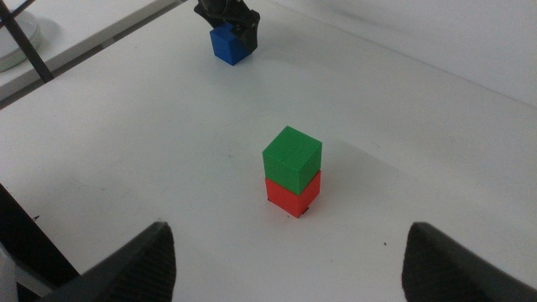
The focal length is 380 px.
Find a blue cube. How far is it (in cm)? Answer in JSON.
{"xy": [228, 46], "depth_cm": 64.4}
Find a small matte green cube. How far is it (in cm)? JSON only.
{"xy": [291, 154], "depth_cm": 42.6}
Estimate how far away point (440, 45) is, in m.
0.610
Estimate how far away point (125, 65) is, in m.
0.694
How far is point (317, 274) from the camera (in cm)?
44.0
